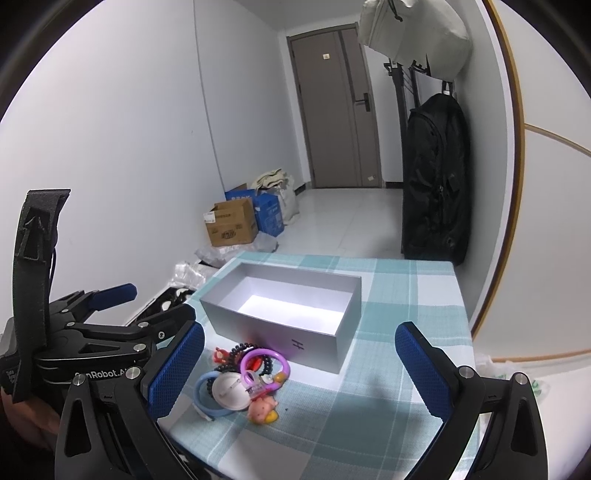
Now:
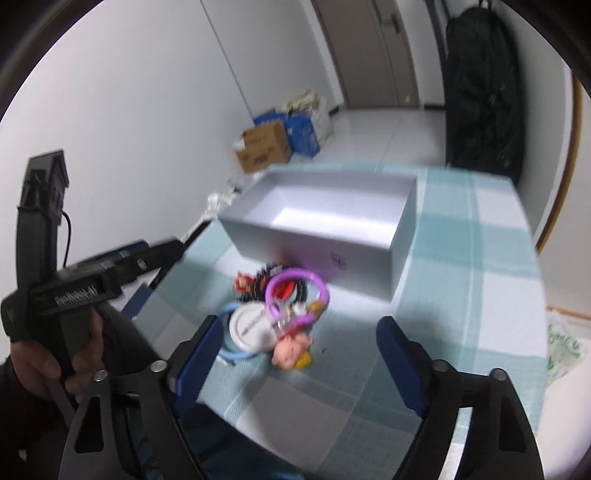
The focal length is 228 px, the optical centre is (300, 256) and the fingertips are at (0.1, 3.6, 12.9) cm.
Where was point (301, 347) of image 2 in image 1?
[269, 407]
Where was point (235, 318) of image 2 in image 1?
[215, 384]
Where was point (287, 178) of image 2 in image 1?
[256, 270]
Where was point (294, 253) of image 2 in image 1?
[262, 336]
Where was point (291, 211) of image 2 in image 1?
[258, 298]
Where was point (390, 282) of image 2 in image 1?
[337, 359]
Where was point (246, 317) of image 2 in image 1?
[224, 383]
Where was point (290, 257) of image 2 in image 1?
[259, 339]
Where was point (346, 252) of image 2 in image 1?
[303, 338]
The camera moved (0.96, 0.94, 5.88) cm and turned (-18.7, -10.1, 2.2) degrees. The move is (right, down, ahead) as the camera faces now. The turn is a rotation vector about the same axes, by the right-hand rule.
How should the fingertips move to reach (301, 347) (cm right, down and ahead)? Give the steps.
Match in image 1: (269, 407)
Lens distortion: too large to triangulate
Estimated depth ≈ 15.6 cm
Right of the camera ≈ 0.0 cm
Down from the camera ≈ 6.6 cm
From the fingertips = (right, down, depth) − fingertips = (0.0, 6.6, 15.6) − (0.1, 3.6, 12.9) = (-0.1, 3.0, 2.7) cm
Between the fingers? no
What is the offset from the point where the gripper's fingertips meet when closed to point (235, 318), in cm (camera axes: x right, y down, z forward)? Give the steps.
Match in image 1: (215, 384)
Lens distortion: too large to triangulate
Estimated depth ≈ 17.2 cm
Right of the camera ≈ -5.2 cm
Down from the camera ≈ 5.0 cm
From the fingertips = (right, down, depth) − fingertips = (-5.2, 5.0, 17.2) − (0.1, 3.6, 12.9) = (-5.3, 1.4, 4.3) cm
Between the fingers? no
